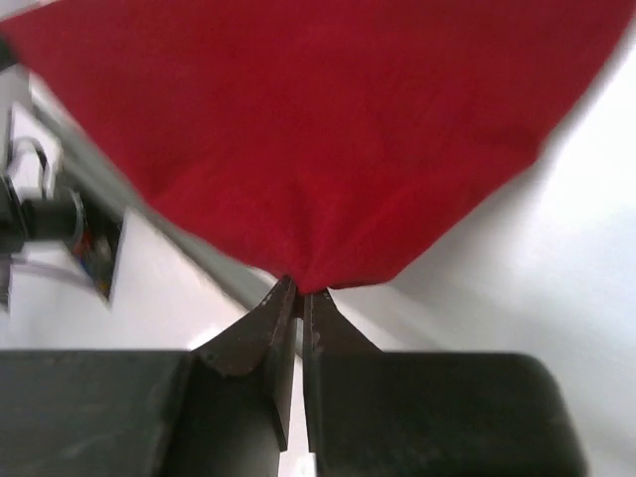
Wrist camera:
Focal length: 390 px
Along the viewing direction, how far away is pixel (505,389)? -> 0.032 meters
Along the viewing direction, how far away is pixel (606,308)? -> 0.161 meters
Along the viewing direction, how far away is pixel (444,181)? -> 0.183 meters
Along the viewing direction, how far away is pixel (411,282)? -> 0.214 meters
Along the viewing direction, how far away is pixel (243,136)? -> 0.242 meters
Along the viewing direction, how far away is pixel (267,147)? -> 0.234 meters
